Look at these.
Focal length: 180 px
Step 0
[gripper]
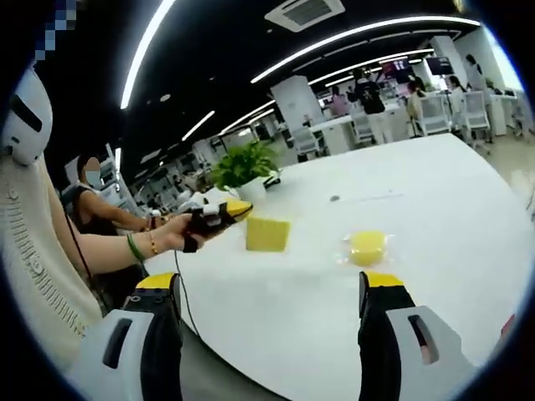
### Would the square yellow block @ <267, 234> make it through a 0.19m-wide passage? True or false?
True.

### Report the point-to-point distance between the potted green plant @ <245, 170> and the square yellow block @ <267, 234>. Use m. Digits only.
0.544

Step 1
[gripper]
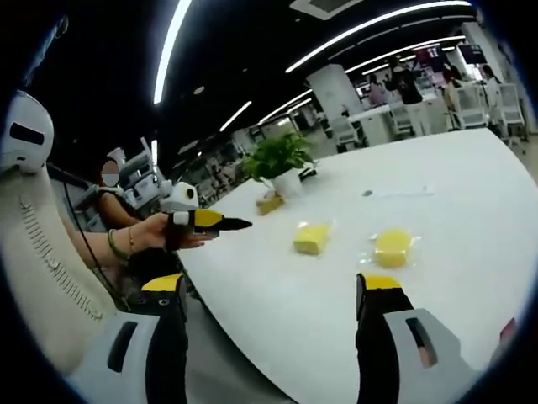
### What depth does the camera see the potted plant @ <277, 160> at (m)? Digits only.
0.824

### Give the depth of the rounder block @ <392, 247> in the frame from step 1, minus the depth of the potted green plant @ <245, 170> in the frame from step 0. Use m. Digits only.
-0.559

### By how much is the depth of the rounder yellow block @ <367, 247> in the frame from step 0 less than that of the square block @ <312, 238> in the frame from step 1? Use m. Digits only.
0.141

